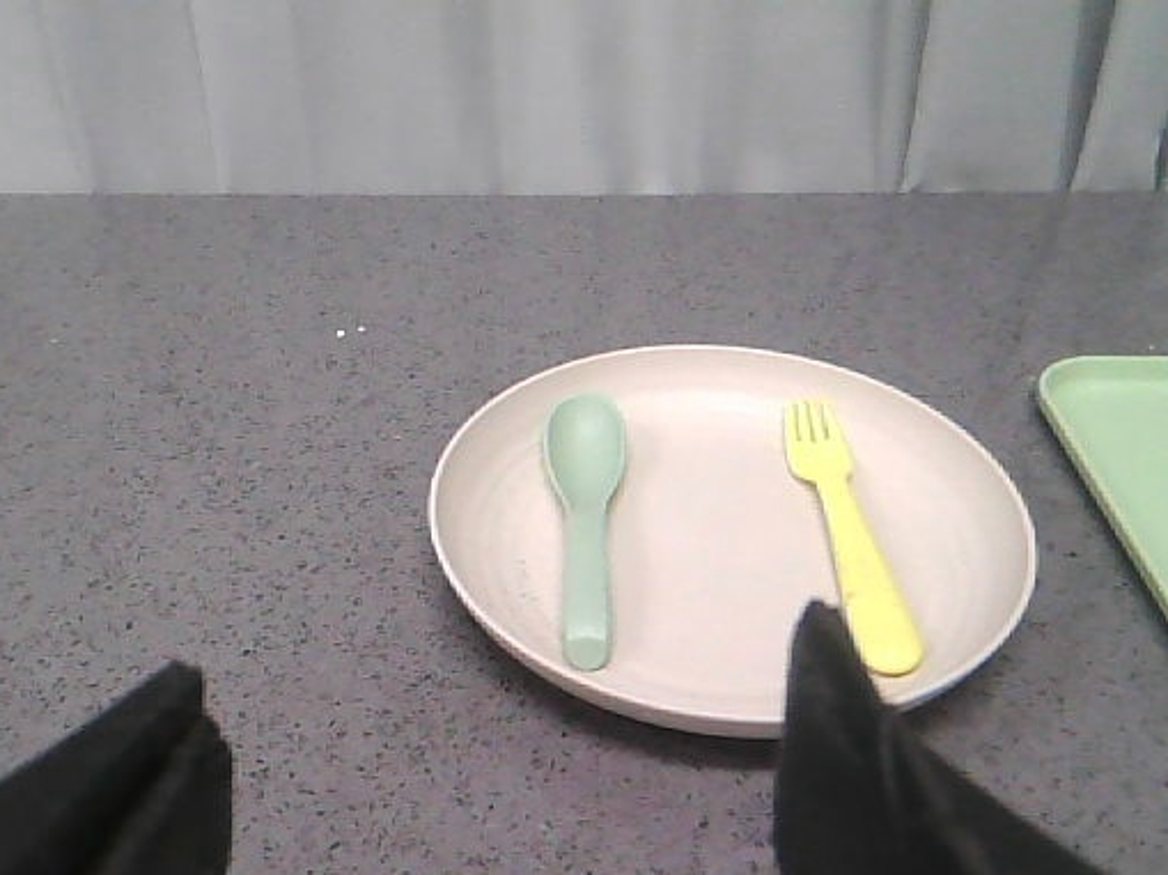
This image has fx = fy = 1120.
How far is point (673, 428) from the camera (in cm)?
50.3
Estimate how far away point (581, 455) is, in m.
0.472
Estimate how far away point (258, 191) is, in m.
0.735
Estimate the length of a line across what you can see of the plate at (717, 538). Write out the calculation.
True span ~ 21.6 cm
Edges: (432, 540), (1033, 540)
Span in pixels = 1033 - 432 = 601 px
